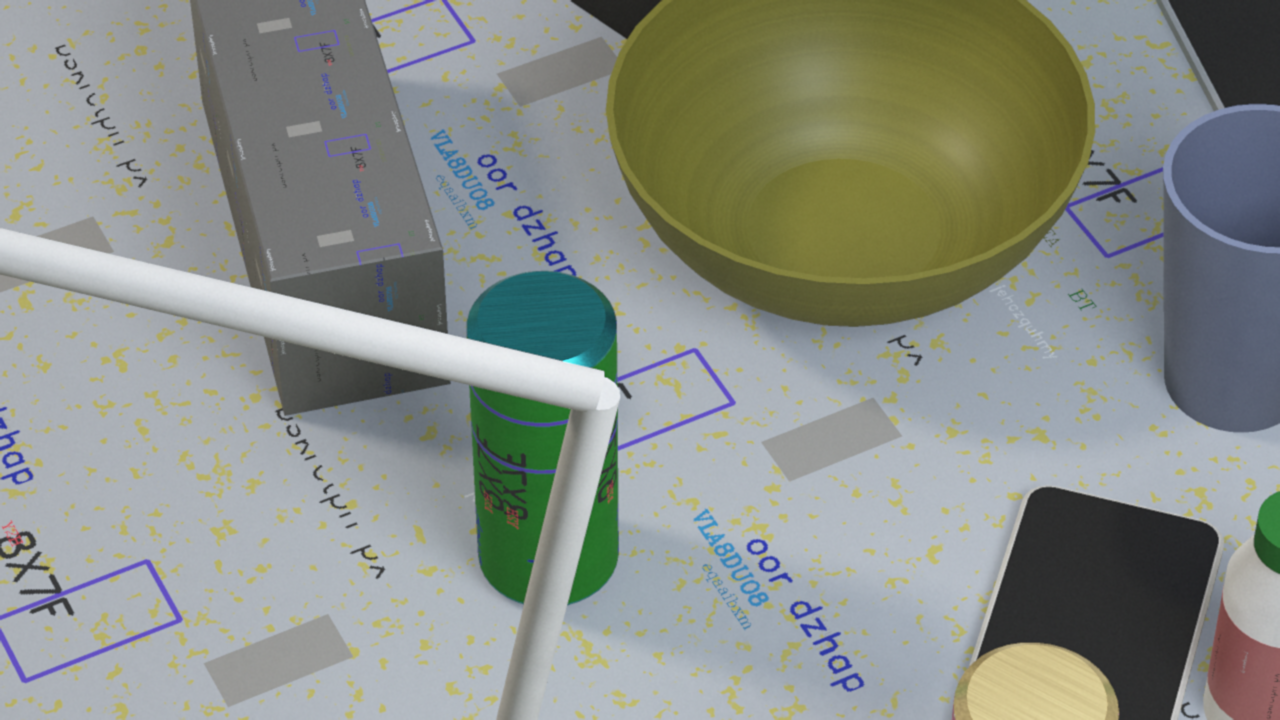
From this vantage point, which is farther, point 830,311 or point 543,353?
point 830,311

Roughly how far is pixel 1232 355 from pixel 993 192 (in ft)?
0.489

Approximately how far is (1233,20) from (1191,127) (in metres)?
0.207

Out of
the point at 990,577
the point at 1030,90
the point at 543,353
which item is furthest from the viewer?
the point at 1030,90

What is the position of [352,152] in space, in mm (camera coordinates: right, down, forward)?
(-111, -80, 1454)

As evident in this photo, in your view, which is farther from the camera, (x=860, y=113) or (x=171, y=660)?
(x=860, y=113)

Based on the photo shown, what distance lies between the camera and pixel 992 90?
1540 mm

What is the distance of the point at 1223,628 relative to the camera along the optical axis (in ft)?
4.352

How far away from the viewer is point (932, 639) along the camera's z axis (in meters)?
1.391

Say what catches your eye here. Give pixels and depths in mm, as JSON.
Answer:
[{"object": "bowl", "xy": [850, 147], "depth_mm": 1558}]

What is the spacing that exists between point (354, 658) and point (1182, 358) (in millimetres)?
338

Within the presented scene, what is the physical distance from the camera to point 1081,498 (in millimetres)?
1426

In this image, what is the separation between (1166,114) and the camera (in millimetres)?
1579

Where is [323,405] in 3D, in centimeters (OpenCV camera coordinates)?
(-12.4, 1.8, 146.6)

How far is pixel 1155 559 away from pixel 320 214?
0.342 meters

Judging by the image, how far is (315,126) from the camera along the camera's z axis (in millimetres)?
1463

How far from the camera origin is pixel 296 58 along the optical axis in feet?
4.886

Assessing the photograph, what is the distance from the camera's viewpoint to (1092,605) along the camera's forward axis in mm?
1391
